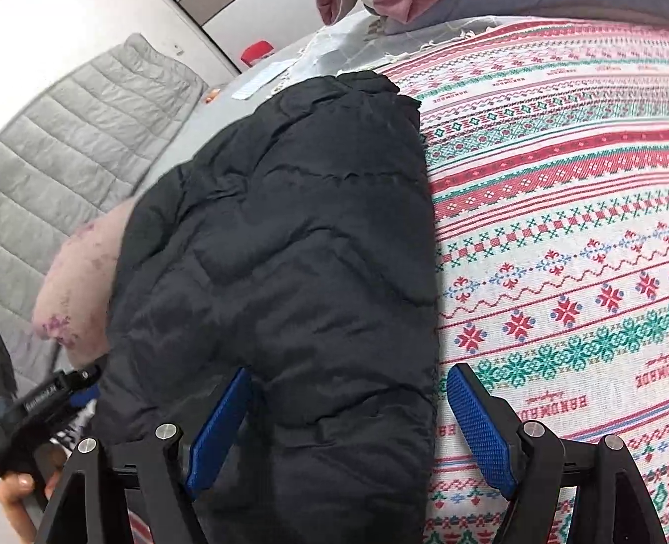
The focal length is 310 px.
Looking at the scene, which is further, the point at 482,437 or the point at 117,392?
the point at 117,392

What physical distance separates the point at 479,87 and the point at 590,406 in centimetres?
32.9

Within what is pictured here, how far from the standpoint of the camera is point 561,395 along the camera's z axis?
0.119 meters

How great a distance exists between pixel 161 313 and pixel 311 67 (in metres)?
0.664

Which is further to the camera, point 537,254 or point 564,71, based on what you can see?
point 564,71

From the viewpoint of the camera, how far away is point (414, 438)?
0.112 m

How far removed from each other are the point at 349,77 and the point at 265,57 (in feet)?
5.955

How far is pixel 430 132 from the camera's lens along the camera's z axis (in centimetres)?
27.7

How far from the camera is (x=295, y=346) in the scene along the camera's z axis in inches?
5.22

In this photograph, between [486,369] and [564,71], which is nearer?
[486,369]

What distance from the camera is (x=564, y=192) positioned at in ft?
0.548

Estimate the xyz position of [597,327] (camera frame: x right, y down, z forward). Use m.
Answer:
(0.146, 0.030, 0.121)

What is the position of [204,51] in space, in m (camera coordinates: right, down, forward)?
(-0.905, -1.495, 1.539)

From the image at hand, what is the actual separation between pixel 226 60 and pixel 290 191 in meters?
2.270

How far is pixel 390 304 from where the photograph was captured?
146mm

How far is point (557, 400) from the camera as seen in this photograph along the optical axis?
120 millimetres

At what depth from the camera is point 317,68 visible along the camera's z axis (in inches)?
22.45
